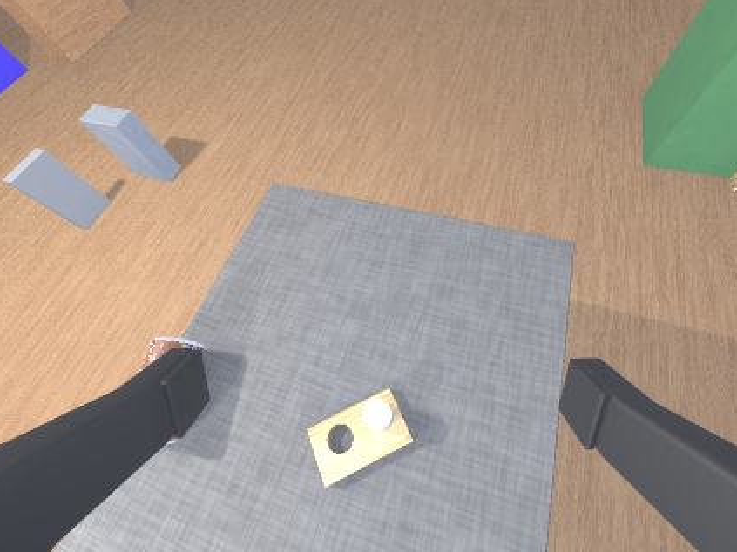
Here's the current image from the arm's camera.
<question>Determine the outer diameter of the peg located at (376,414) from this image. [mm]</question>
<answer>~33mm</answer>
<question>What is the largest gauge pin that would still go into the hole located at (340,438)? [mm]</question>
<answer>~33mm</answer>
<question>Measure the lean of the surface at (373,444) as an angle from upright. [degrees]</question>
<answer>~90 degrees</answer>
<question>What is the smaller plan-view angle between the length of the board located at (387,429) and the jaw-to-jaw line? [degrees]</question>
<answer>~26 degrees</answer>
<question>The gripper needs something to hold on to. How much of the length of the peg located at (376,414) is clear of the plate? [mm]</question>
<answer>~37mm</answer>
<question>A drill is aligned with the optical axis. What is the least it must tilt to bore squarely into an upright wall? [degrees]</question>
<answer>~63 degrees</answer>
